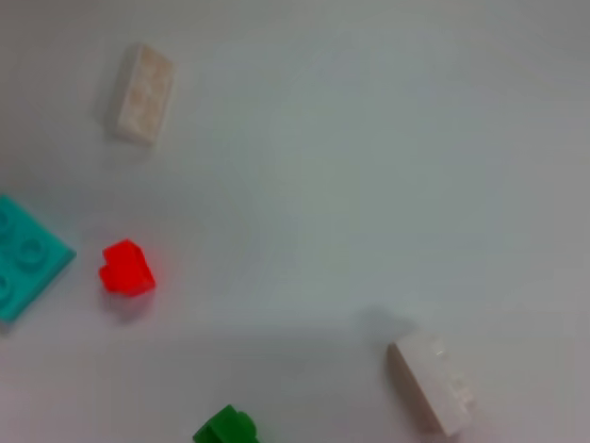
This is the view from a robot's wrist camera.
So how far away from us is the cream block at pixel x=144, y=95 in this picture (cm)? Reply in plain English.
The camera sees the cream block at pixel x=144, y=95 at a depth of 22.6 cm.
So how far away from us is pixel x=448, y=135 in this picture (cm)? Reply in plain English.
The camera sees pixel x=448, y=135 at a depth of 23.1 cm.
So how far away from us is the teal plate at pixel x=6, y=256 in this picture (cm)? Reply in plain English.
The camera sees the teal plate at pixel x=6, y=256 at a depth of 21.5 cm.
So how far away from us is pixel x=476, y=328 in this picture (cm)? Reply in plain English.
The camera sees pixel x=476, y=328 at a depth of 21.6 cm.
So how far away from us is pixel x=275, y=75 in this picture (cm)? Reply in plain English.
The camera sees pixel x=275, y=75 at a depth of 23.7 cm.
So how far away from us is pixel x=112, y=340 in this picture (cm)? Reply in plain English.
The camera sees pixel x=112, y=340 at a depth of 21.8 cm.
